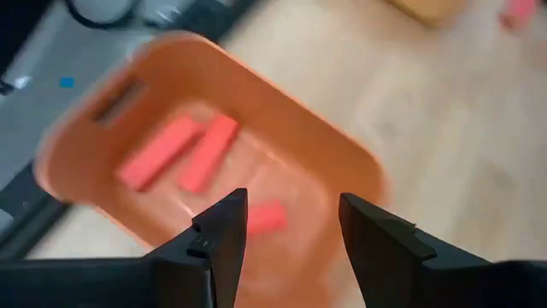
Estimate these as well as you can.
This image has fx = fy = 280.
In the left-right direction, the red block located at (138, 172) is displaced from the claw by 5.0 inches left.
The separation between the fingertips and the orange bin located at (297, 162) measures 6.1 inches.
The axial distance from the jaws to the red block located at (138, 172) is 4.7 inches.
